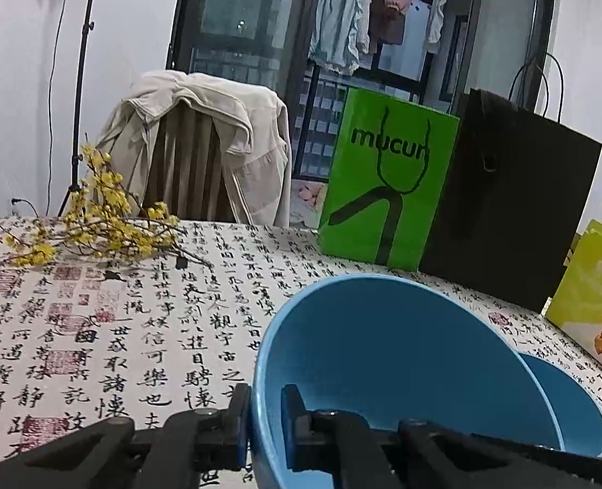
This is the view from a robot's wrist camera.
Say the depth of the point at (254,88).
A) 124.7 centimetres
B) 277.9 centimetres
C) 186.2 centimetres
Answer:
A
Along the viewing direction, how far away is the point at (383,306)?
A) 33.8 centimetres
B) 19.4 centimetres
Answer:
B
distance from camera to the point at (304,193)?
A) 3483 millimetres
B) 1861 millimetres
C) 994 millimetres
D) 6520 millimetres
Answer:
A
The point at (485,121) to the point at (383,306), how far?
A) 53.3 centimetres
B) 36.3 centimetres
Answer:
A
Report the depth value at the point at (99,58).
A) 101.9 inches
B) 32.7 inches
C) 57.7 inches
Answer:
C
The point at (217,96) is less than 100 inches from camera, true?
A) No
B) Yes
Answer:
B
